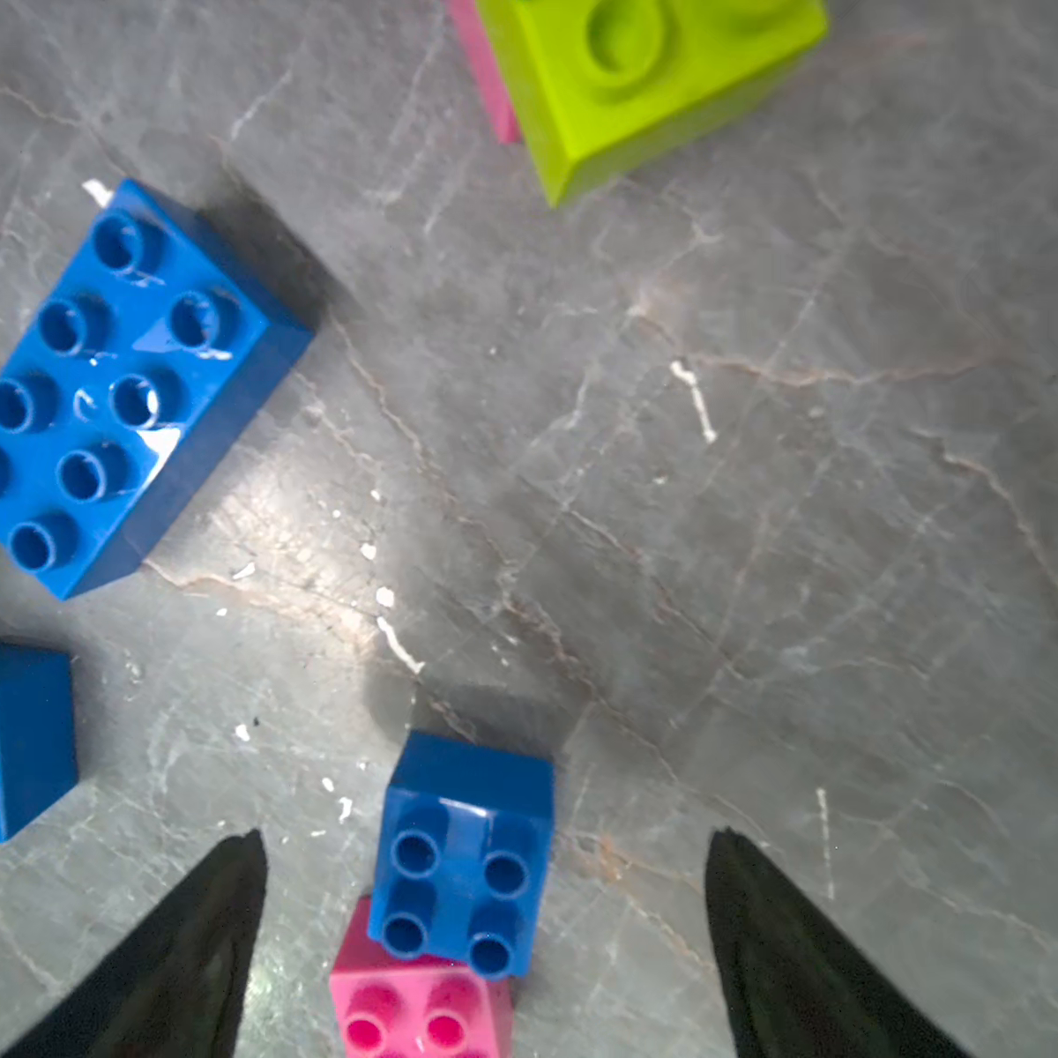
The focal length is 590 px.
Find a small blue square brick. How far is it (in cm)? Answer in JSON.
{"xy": [471, 802], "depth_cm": 10.6}
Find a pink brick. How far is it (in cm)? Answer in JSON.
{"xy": [418, 1008], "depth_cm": 11.5}
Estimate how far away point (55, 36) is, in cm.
11.0
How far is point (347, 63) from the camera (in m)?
0.106
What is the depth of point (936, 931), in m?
0.123
